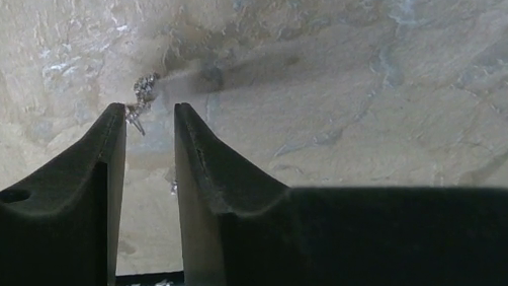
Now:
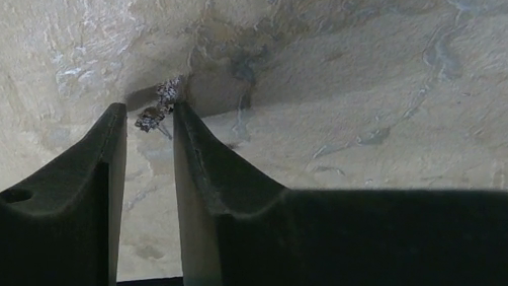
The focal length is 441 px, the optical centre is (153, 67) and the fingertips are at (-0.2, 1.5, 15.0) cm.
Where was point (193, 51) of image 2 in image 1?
[168, 51]
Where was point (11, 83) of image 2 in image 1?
[0, 76]
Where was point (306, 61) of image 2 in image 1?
[267, 64]
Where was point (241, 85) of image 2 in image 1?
[209, 85]
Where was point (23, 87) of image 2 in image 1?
[11, 80]
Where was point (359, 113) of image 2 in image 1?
[315, 114]
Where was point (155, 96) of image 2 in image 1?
[132, 93]
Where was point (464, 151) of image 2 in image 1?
[408, 153]
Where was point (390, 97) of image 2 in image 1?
[341, 101]
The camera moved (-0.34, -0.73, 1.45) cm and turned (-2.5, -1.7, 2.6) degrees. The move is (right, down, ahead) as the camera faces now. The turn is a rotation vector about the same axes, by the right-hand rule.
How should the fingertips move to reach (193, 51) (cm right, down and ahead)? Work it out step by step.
In image 1: (168, 51)
Lens distortion: small
With the camera's turn undone = (168, 51) rotated by (2.5, 1.7, -2.6) degrees = (180, 31)
Disparity in y = 31 − 51 = -20 px
Pixels from centre = 31 − 67 = -36 px
Depth = (focal length × move down − pixels from centre × move ahead) / disparity = (441 × (-0.73) − (-36) × 1.45) / (-20) = (-321.93 − (-52.2)) / (-20) = -269.73 / (-20) = 13.5 cm
Right of the camera = (x − centre x) × depth / focal length = (193 − 153) × 13.5 / 441 = 1.2 cm
Down from the camera = (y − centre y) × depth / focal length = (51 − 67) × 13.5 / 441 = -0.5 cm
Offset = (right, down, depth) − fingertips = (1.2, -0.5, 13.5) − (-0.2, 1.5, 15.0) = (1.4, -2.0, -1.5) cm
Between the fingers? no
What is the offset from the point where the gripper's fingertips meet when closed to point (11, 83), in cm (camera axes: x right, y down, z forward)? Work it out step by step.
In image 1: (0, 76)
Lens distortion: small
With the camera's turn undone = (0, 76) rotated by (2.5, 1.7, -2.6) degrees = (15, 63)
Disparity in y = 63 − 83 = -20 px
Pixels from centre = 63 − 67 = -4 px
Depth = (focal length × move down − pixels from centre × move ahead) / disparity = (441 × (-0.73) − (-4) × 1.45) / (-20) = (-321.93 − (-5.8)) / (-20) = -316.13 / (-20) = 15.8 cm
Right of the camera = (x − centre x) × depth / focal length = (11 − 153) × 15.8 / 441 = -5.1 cm
Down from the camera = (y − centre y) × depth / focal length = (83 − 67) × 15.8 / 441 = 0.6 cm
Offset = (right, down, depth) − fingertips = (-5.1, 0.6, 15.8) − (-0.2, 1.5, 15.0) = (-4.9, -0.9, 0.8) cm
Between the fingers? maybe
